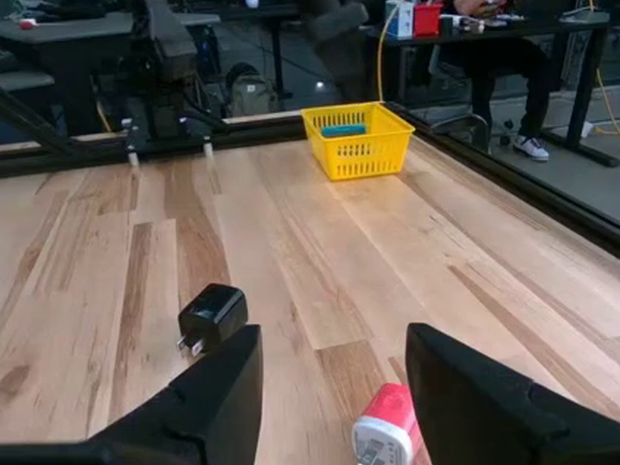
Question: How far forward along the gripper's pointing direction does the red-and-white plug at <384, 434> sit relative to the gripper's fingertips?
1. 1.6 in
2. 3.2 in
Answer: 2

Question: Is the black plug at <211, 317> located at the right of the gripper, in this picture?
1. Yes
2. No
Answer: 2

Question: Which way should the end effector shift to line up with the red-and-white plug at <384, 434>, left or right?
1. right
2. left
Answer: 1

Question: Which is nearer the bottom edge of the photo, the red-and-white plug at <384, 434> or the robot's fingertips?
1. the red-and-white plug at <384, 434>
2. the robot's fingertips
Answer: 1

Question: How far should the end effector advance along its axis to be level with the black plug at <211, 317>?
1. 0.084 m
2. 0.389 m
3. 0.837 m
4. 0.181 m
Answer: 4

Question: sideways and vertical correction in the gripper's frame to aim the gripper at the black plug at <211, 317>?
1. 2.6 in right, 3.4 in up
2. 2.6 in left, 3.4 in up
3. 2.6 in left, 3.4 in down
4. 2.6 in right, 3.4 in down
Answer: 3

